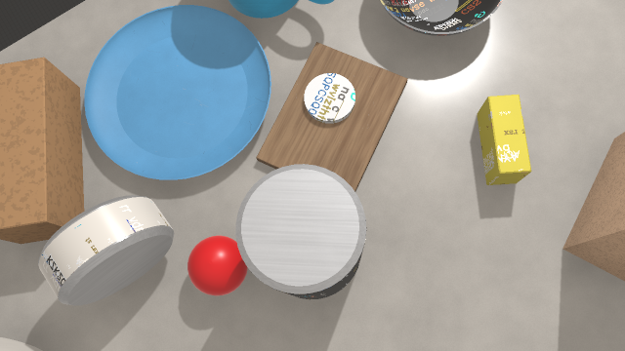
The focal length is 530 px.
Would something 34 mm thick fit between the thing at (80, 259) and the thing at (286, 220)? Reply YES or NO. YES
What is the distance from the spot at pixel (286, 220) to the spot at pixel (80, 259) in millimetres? 133
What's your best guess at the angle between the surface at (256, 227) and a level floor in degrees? 0
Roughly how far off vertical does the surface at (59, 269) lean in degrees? 59
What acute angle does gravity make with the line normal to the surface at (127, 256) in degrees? 90
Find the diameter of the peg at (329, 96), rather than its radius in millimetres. 40
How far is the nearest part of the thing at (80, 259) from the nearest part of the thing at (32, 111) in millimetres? 21
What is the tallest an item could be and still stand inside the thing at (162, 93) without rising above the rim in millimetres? 12
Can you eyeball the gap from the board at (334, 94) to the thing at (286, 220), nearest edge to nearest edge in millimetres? 8
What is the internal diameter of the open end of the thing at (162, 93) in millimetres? 150
